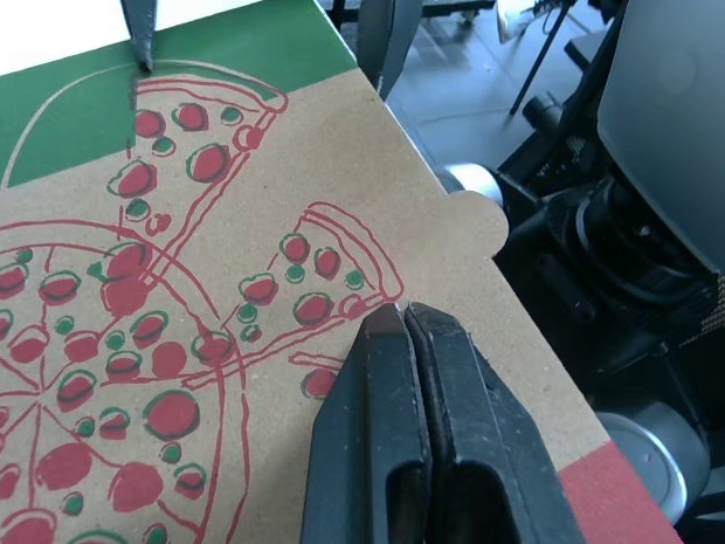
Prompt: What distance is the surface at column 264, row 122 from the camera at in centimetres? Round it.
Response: 13 centimetres

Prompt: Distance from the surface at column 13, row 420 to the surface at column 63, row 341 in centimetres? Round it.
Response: 2 centimetres

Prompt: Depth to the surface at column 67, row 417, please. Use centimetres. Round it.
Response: 10 centimetres

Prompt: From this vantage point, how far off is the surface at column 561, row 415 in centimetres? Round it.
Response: 9 centimetres

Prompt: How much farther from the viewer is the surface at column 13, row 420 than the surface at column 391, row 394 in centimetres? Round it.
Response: 3 centimetres

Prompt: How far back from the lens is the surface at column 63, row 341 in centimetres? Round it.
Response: 10 centimetres

